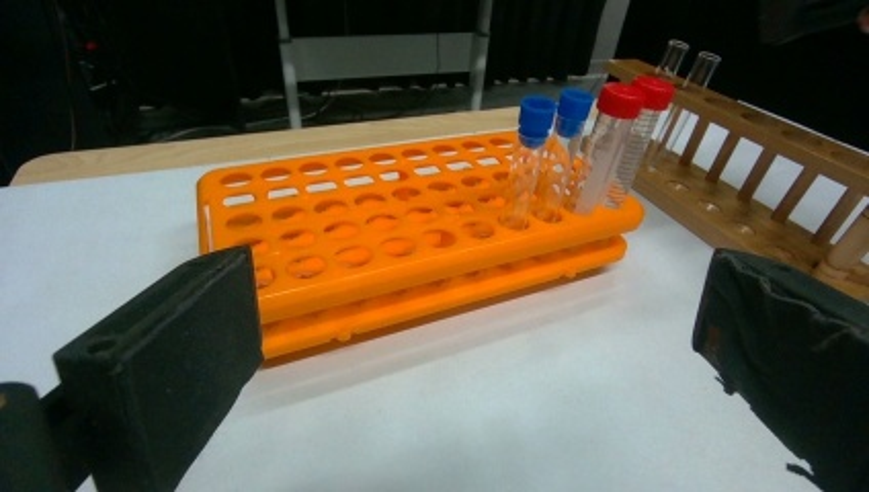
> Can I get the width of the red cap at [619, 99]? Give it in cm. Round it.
roughly 2 cm
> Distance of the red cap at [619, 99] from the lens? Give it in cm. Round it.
About 21 cm.
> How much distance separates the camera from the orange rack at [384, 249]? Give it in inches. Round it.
I'd say 9 in.
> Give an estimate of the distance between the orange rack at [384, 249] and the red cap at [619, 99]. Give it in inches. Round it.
About 5 in.
